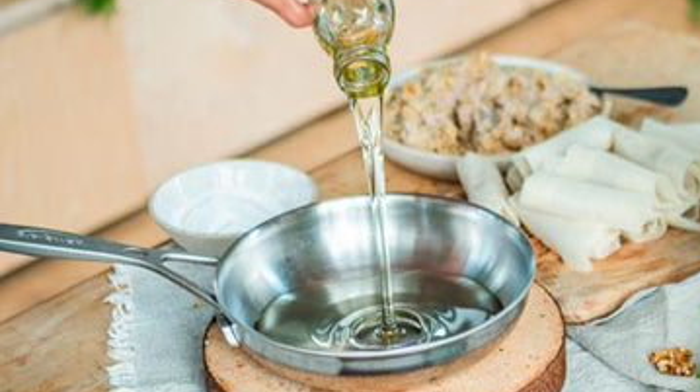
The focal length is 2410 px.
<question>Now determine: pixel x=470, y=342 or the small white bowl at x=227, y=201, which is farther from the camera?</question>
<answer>the small white bowl at x=227, y=201</answer>
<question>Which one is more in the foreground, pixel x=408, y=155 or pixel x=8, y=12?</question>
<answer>pixel x=408, y=155</answer>
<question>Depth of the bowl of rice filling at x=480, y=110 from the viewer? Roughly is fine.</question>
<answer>7ft</answer>
